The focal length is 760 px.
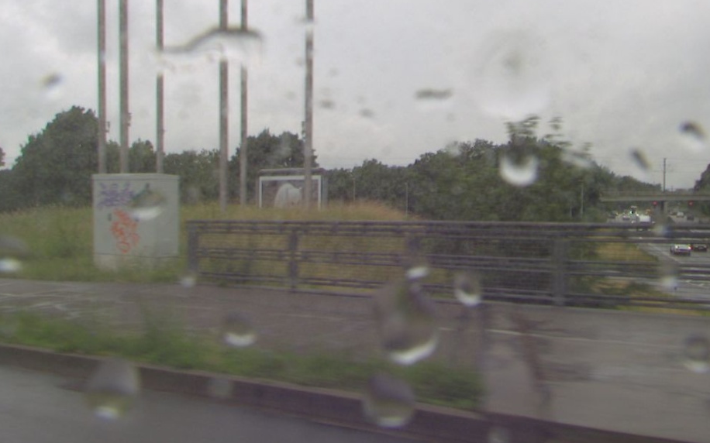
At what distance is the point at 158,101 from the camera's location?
3235cm

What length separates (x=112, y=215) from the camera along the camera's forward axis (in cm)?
1682

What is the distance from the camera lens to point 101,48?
29.1 m

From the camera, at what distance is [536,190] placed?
1243cm

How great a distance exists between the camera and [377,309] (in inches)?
380

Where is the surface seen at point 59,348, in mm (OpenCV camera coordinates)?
(-3033, 1258, 8001)

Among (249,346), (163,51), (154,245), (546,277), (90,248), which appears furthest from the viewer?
(163,51)

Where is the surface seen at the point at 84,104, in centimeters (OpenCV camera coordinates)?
(-2833, -1175, 8110)

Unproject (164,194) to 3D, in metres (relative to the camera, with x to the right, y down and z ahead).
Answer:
(-3.96, -0.54, 16.11)

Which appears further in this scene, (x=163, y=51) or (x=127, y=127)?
(x=163, y=51)

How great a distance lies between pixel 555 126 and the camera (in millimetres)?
13307

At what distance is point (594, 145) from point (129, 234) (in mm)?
9768

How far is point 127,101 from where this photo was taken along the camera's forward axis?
26.2 meters

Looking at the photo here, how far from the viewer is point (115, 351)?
776 centimetres

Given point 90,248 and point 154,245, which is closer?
point 154,245

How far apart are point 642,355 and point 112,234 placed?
1279cm

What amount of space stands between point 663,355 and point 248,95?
2848cm

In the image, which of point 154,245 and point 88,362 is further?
point 154,245

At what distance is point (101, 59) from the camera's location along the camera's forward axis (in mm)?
29072

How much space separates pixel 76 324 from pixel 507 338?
4626mm

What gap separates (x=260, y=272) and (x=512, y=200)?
4337 millimetres

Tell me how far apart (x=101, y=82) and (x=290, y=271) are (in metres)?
19.9

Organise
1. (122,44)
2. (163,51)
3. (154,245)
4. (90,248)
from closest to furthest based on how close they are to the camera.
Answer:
(154,245)
(90,248)
(122,44)
(163,51)
